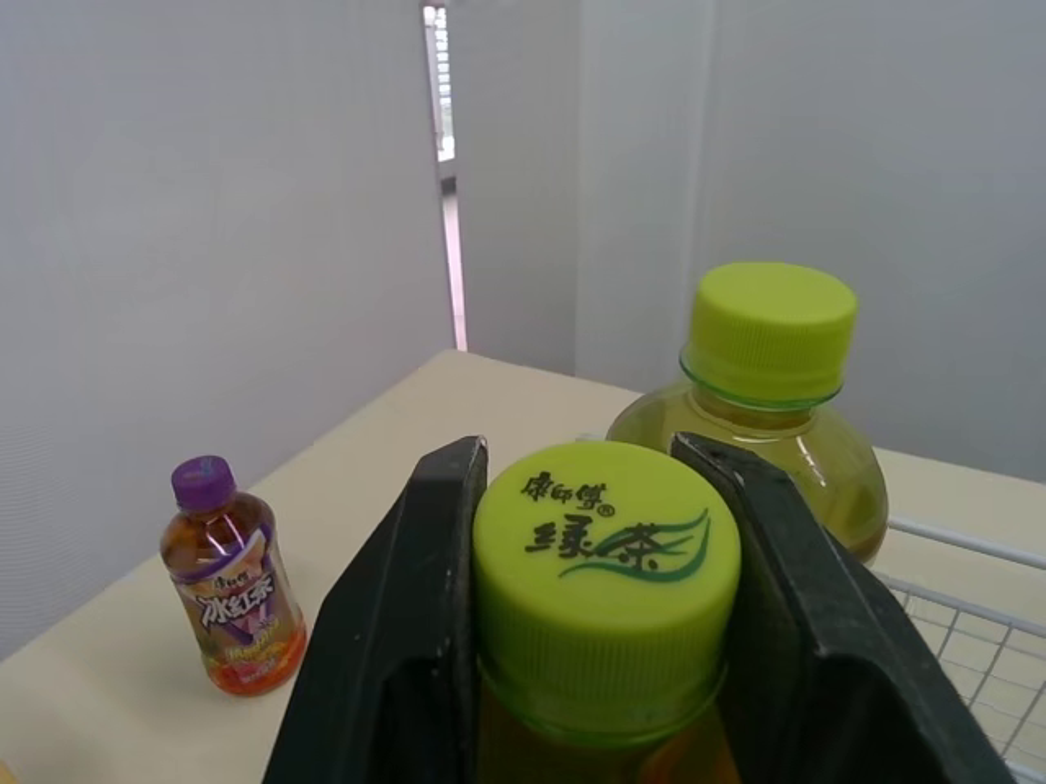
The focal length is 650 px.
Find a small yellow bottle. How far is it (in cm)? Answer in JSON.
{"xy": [608, 547], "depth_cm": 6.9}
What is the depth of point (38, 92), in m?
0.440
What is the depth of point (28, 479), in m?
0.469
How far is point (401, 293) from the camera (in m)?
0.795
